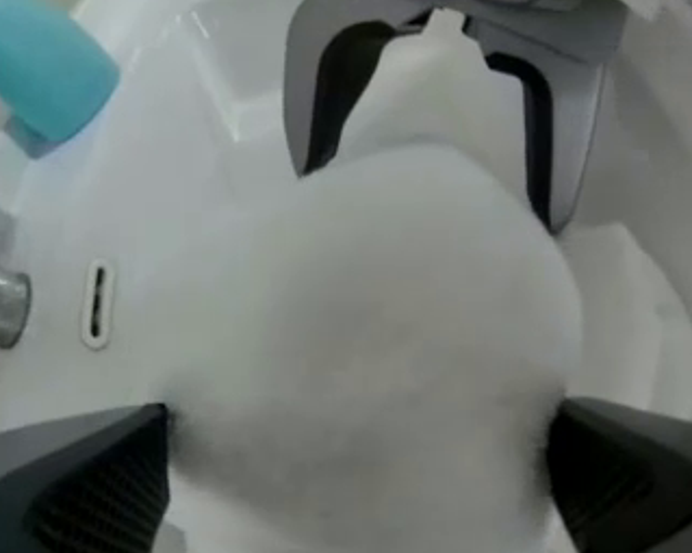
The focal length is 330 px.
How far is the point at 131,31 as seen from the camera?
240mm

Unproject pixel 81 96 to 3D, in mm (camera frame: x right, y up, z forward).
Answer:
(-208, 136, 193)

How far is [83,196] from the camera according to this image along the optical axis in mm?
186

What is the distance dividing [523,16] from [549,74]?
2.2cm

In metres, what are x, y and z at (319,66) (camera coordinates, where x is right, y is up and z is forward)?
(-0.012, 0.088, 0.121)

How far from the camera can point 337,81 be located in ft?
0.439

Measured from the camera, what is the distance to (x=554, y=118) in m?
0.095

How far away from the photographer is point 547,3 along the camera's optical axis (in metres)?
0.074

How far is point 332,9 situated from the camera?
0.344 feet

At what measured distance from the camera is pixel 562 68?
85 millimetres

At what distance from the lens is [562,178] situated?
10.4 cm

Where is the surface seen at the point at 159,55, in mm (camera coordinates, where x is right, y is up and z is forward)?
(-164, 189, 226)

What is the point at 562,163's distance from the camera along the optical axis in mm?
102
